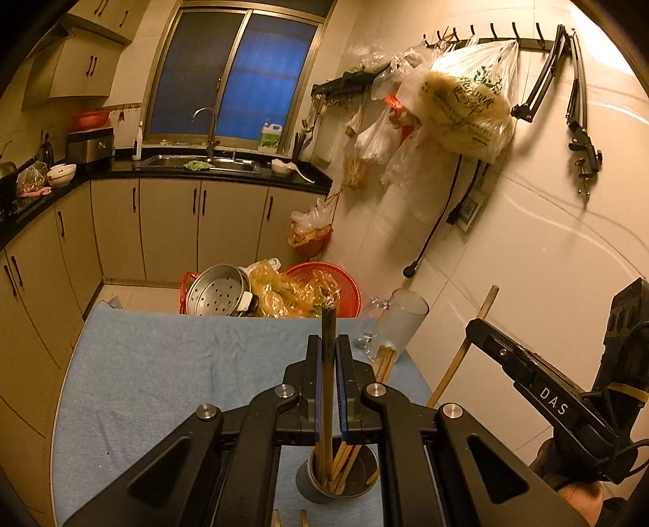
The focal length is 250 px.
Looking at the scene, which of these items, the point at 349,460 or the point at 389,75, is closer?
the point at 349,460

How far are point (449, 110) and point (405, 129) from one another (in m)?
0.289

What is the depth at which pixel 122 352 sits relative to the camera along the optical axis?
31.4 centimetres

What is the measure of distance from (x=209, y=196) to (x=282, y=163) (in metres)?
0.440

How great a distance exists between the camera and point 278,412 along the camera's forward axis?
72 millimetres

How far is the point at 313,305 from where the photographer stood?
0.924 metres

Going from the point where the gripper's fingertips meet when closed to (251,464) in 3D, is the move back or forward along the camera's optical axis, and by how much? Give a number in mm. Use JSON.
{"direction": "back", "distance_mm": 82}

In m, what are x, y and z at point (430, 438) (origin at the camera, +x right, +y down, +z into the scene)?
(0.035, 0.052, 0.064)

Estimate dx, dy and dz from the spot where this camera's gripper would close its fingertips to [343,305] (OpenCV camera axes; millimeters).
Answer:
(72, 67, 789)

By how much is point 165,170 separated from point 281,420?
1378 mm

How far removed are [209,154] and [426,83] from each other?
1436 mm

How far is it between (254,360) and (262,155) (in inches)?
62.05

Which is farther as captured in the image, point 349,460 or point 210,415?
point 349,460

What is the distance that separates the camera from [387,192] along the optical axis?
843 millimetres

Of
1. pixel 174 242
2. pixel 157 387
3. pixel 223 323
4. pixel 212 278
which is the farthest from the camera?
pixel 174 242

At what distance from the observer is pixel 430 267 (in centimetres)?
64.2

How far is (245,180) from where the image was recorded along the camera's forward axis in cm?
117.5

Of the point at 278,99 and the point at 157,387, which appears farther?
the point at 278,99

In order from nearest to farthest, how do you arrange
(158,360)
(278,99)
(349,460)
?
1. (349,460)
2. (158,360)
3. (278,99)

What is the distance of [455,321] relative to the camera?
1.806ft

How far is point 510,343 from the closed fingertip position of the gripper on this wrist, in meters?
0.129

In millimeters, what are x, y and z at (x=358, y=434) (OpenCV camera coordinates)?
(11, 49, 67)

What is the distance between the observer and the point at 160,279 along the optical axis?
1350 mm

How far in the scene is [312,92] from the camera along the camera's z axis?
1373 mm

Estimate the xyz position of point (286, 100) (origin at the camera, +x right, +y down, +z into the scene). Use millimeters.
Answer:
(-278, -1313, 1480)

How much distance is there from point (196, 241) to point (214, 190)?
1.067 feet

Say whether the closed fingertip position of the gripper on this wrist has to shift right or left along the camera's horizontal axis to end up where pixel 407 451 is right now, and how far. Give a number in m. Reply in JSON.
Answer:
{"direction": "right", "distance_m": 0.022}
